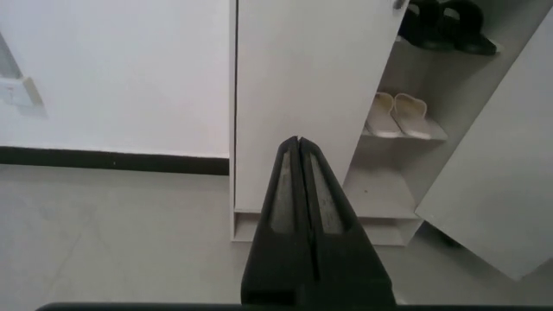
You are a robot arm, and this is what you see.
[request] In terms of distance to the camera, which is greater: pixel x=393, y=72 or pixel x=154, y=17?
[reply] pixel x=393, y=72
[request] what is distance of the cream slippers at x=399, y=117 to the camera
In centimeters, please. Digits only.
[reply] 60.9
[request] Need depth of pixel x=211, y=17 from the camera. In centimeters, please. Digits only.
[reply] 58.7
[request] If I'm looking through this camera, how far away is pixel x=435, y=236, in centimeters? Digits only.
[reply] 79.3
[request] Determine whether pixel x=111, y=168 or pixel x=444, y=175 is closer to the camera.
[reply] pixel x=444, y=175
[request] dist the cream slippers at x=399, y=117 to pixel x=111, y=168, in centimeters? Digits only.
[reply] 78.2
